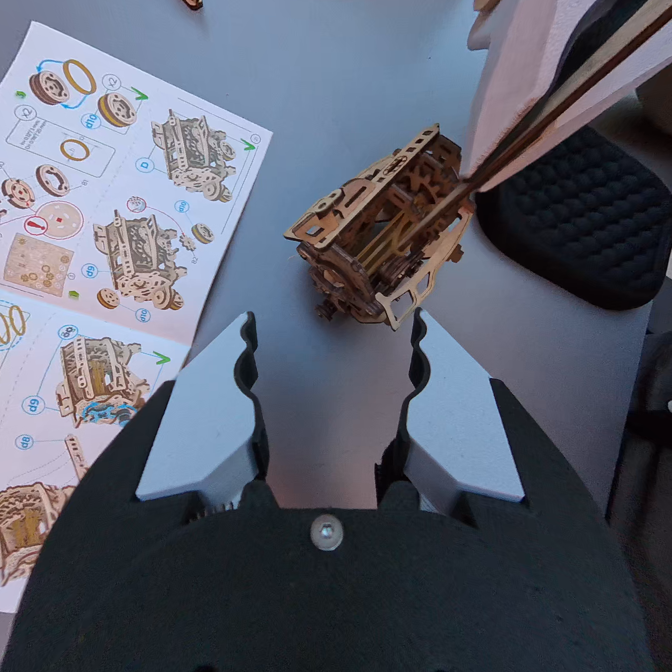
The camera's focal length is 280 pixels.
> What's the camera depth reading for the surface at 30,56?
16.1 centimetres
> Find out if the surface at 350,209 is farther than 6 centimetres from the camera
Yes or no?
yes
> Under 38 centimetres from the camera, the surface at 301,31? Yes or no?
yes
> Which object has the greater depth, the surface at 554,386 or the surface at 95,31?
the surface at 554,386
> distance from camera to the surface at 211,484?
6.3 centimetres
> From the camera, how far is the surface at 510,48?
8.0 centimetres
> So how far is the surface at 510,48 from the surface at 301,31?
19.3 centimetres
